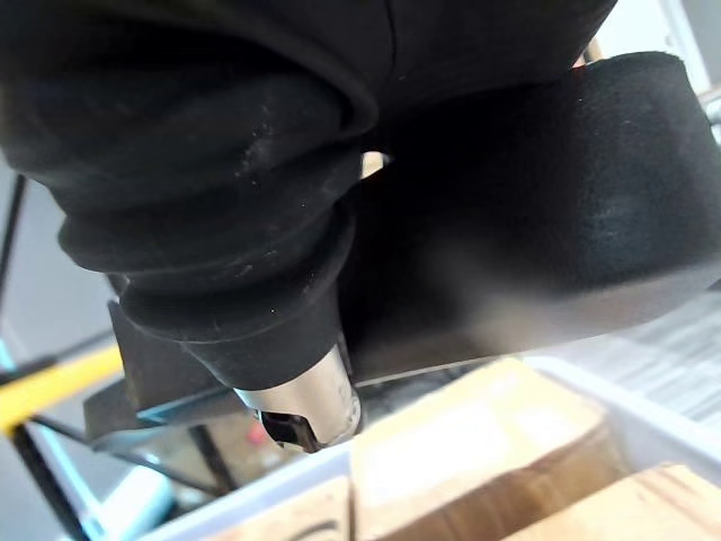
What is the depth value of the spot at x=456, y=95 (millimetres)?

77mm

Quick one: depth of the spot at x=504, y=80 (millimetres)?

74mm

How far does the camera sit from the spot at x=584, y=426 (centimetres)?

23.9cm

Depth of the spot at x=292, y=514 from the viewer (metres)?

0.313m

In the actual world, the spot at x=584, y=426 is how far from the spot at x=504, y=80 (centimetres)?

25.4cm

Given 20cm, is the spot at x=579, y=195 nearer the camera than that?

yes

